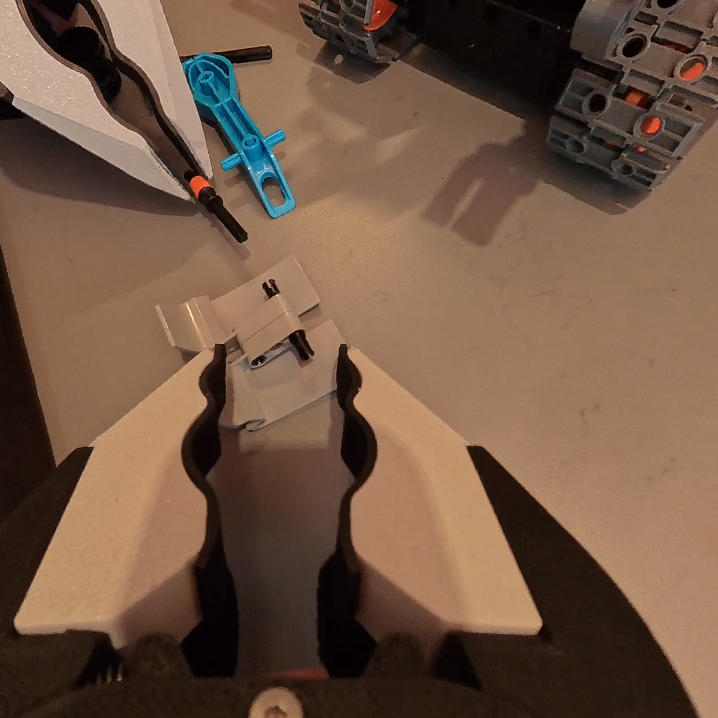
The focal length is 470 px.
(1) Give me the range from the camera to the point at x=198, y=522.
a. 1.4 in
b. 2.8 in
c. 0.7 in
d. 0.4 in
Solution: b
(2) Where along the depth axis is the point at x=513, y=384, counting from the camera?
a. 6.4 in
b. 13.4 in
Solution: a
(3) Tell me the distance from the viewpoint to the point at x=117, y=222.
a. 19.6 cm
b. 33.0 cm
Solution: a
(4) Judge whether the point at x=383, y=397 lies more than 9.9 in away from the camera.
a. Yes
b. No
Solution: b
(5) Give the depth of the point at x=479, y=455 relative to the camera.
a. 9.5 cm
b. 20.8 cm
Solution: a
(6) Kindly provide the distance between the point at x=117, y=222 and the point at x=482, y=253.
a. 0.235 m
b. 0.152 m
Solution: b
